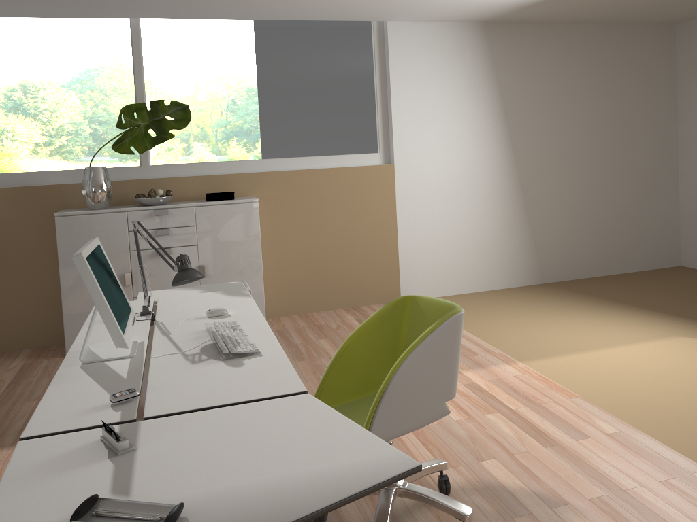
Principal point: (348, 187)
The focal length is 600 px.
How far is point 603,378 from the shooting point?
11.7 ft

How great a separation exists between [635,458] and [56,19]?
4.97 m

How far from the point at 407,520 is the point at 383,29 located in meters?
4.32

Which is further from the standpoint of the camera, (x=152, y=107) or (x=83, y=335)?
(x=152, y=107)

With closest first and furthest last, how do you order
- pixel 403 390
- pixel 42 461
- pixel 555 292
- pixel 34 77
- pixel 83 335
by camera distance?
pixel 42 461 < pixel 403 390 < pixel 83 335 < pixel 34 77 < pixel 555 292

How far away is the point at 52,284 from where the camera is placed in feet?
15.8

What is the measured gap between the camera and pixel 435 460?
248cm

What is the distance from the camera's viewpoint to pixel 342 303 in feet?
18.1

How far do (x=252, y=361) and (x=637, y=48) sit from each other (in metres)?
5.77

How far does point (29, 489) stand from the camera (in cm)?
136

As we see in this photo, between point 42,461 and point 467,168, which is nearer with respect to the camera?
point 42,461

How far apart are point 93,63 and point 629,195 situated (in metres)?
5.40

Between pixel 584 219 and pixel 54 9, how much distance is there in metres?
5.24

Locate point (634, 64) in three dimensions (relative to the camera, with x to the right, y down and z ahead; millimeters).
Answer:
(3010, -1289, 6315)

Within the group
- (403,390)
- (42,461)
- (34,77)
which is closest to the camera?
(42,461)

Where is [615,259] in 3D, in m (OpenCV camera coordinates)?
(2.83, 0.77, 6.34)

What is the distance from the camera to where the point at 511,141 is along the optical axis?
594cm

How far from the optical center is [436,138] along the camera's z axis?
5.71 metres

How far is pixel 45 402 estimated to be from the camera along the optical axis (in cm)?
187

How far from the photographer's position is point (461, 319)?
2.27 metres

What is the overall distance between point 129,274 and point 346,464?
11.9 feet

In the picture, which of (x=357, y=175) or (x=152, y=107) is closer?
(x=152, y=107)

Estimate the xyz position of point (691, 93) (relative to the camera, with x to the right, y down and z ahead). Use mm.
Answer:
(3613, -986, 6303)
